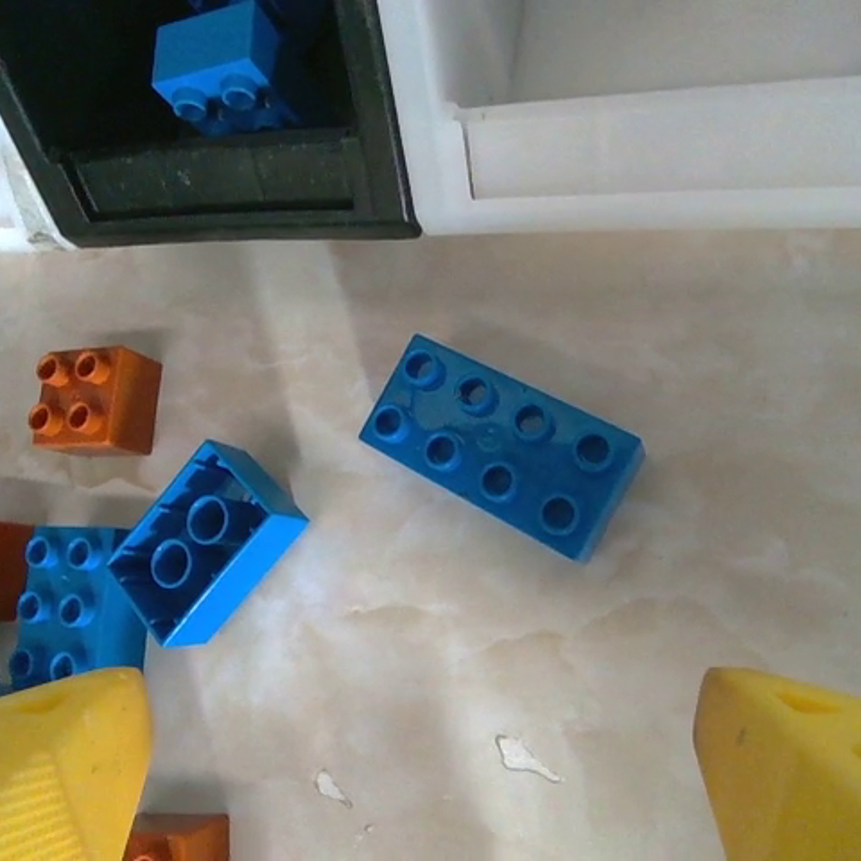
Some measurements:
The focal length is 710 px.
How broad is the orange-brown lego at pixel (x=94, y=408) (m)? Number only. 0.036
Find the distance between the orange-brown lego at pixel (x=94, y=408) and the camera. (Unit: m) Number only. 0.213
how far away is the adjoining white bin at pixel (x=560, y=115) from the camera in this shot
(Unit: m) Number only. 0.154
Estimate how far from the lens the orange brick at pixel (x=162, y=834) is. (Unit: m) Number only. 0.178
